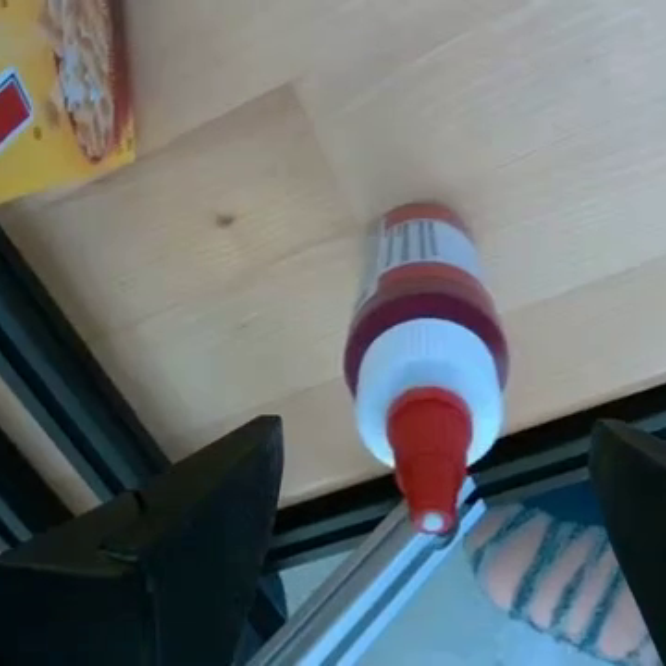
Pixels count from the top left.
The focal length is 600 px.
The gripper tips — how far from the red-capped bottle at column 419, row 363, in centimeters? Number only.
1.7
